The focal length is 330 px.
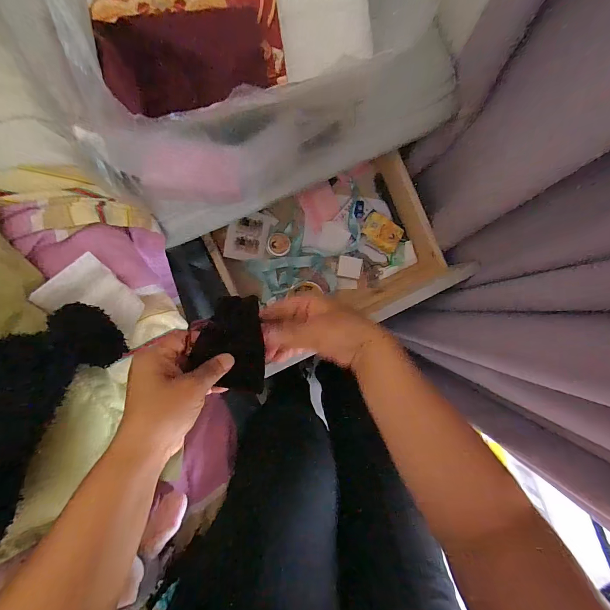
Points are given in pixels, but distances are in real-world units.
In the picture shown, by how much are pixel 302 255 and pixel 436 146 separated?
0.251 m

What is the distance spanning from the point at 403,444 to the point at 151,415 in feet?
0.773

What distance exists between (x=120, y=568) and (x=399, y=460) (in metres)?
0.251

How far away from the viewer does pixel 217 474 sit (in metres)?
0.375

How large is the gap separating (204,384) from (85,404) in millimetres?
115

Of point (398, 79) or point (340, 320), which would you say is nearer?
point (340, 320)

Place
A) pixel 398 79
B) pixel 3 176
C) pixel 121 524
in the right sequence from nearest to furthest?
pixel 121 524 < pixel 3 176 < pixel 398 79

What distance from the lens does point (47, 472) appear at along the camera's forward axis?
275 millimetres

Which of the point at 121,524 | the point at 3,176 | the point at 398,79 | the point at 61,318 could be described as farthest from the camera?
the point at 398,79

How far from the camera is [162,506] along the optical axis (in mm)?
342

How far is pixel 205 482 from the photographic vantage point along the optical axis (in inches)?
14.41

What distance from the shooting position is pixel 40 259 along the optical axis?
31.7 centimetres

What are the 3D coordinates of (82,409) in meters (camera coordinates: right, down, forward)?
(-0.203, 0.096, 0.302)

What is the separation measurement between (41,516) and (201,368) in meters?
0.169

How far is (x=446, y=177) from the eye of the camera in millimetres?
471

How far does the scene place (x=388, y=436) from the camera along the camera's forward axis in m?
0.341

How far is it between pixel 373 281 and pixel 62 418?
46.7 cm

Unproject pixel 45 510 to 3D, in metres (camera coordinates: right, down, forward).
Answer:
(-0.213, 0.169, 0.271)

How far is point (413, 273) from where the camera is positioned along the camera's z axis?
0.556 metres

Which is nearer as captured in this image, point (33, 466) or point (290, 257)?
point (33, 466)

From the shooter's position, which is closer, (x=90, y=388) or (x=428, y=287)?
(x=90, y=388)

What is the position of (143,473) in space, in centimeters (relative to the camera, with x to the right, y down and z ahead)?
(-12.4, 13.0, 25.4)

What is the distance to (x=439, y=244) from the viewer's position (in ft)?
1.683
